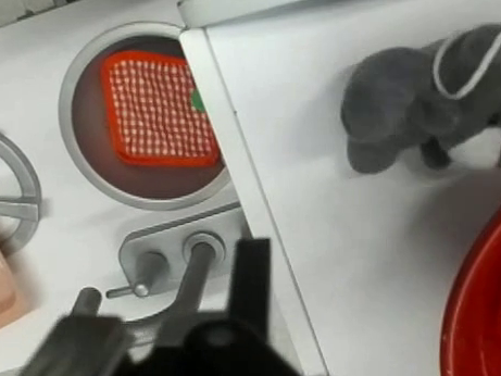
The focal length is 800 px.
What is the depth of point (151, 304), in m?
0.716
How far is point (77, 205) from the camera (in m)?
0.718
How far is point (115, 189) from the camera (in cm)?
71.0
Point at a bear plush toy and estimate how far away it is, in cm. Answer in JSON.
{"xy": [433, 96], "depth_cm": 25.5}
